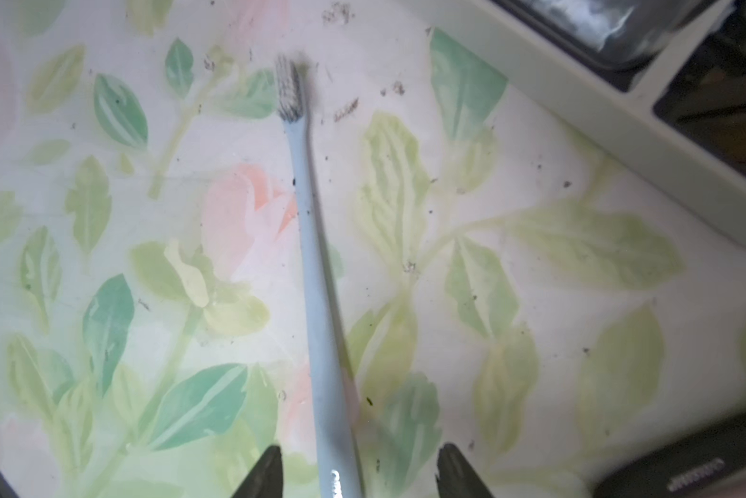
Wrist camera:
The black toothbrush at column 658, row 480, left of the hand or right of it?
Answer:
right
